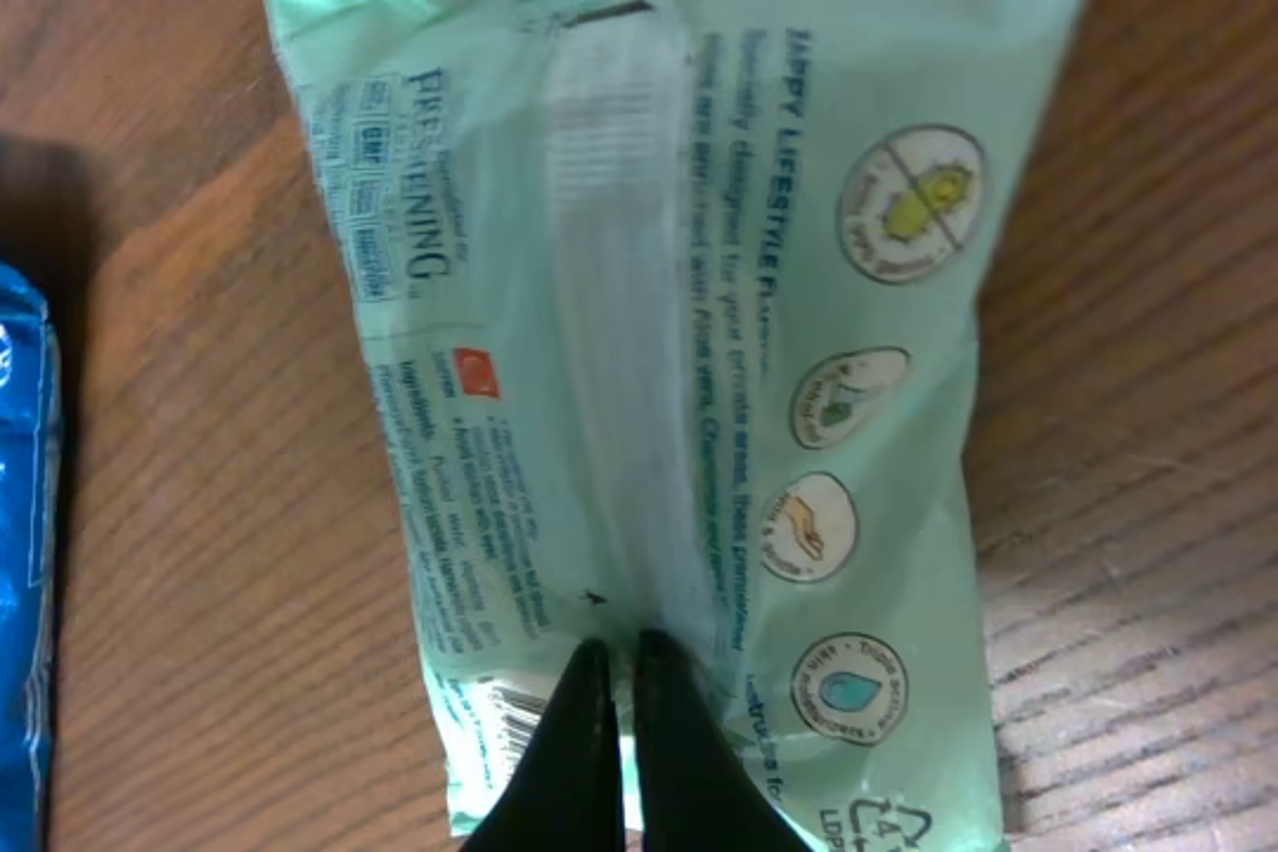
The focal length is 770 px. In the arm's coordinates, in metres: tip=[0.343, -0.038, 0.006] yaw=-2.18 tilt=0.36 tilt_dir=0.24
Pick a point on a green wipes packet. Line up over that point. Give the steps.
Green wipes packet: pixel (744, 363)
Where the gripper would land: (643, 635)
Offset right in the picture ≈ 0.015 m
Offset up in the picture ≈ 0.042 m
Picture right, in the arm's axes = (cos(yaw), sin(yaw)) = (cos(-2.18), sin(-2.18)) = (-0.572, -0.820)
Picture up, in the arm's axes = (-sin(yaw), cos(yaw)) = (0.820, -0.572)
Move = offset right × picture right + offset up × picture up = 0.015 × (-0.572, -0.820) + 0.042 × (0.820, -0.572) = (0.026, -0.036) m
Goal = tip + move = (0.343, -0.038) + (0.026, -0.036) = (0.369, -0.074) m
Distance to move = √(0.026² + (-0.036)²) = 0.044 m
Lined up before moving (within 0.02 m)? 0.044 ≥ 0.02, so no
